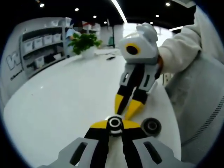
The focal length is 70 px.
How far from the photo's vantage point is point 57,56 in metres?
1.792

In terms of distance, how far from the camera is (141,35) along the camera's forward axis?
10.1cm

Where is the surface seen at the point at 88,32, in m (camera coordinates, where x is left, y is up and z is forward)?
(1.161, 2.454, 2.620)

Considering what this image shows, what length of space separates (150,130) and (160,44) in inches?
214.59

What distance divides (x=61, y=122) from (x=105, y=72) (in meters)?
0.288

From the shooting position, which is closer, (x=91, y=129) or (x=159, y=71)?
(x=91, y=129)

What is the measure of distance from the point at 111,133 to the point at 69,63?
77.1 centimetres

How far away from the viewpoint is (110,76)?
321mm

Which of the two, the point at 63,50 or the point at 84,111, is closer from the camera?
the point at 84,111

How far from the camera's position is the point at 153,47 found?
11.0 cm

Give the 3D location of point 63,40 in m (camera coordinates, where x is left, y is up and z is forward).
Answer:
(1.502, 1.384, 1.548)

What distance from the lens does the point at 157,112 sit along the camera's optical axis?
151 mm

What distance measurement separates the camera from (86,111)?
0.164 m

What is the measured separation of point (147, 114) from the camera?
152 millimetres

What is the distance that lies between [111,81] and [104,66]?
0.691 feet

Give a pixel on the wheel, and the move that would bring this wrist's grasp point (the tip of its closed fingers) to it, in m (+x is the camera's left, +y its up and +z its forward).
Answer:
(115, 122), offset (0.001, -0.007, 0.006)

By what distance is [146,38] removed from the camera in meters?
0.104

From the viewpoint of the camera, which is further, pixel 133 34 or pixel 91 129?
pixel 133 34
